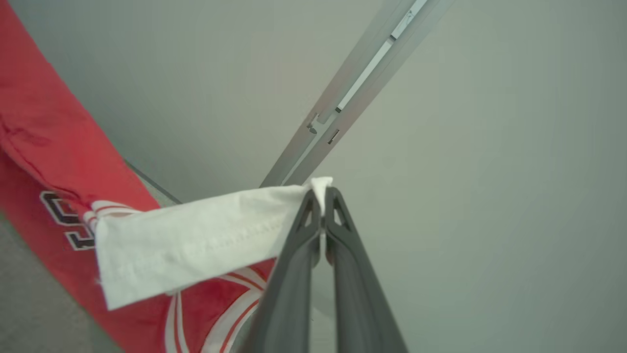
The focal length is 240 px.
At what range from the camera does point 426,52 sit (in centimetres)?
38.4

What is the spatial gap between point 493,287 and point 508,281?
0.103 ft

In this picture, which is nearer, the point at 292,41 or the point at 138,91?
the point at 292,41

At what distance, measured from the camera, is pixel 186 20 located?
435 mm

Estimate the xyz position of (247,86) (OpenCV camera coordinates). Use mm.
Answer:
(-125, -170, 460)

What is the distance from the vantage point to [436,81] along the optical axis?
1.283ft

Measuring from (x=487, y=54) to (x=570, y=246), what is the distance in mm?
389

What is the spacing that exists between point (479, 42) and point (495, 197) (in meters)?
0.263

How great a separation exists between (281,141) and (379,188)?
0.221m

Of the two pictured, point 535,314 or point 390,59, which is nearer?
point 390,59

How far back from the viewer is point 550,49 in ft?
1.122

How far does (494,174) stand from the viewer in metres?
0.415

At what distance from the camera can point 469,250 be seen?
47.2cm

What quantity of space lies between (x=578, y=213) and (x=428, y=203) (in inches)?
10.28

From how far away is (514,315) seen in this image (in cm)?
50.9

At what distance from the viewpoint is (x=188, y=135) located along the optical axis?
0.531 metres

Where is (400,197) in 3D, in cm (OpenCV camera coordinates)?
(17.2, 4.3, 47.2)

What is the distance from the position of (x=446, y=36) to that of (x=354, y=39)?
0.466 feet

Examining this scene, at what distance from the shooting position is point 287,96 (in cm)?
45.9

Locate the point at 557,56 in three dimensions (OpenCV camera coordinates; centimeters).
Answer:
(36.6, -17.9, 34.3)
